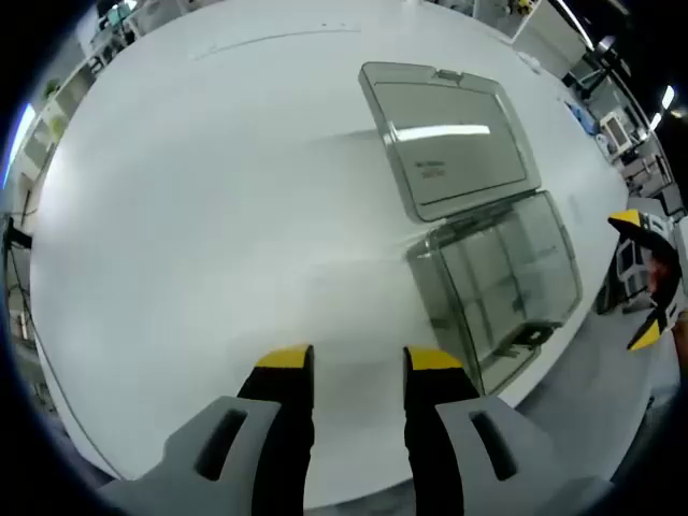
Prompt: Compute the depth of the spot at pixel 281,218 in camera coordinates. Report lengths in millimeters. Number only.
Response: 158

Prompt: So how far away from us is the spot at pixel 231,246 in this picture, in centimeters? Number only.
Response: 14.7

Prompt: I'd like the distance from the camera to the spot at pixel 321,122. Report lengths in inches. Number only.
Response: 7.3

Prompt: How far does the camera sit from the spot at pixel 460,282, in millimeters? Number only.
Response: 168

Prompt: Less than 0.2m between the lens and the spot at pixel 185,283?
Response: yes

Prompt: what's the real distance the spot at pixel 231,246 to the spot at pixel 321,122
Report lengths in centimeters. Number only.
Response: 13.5

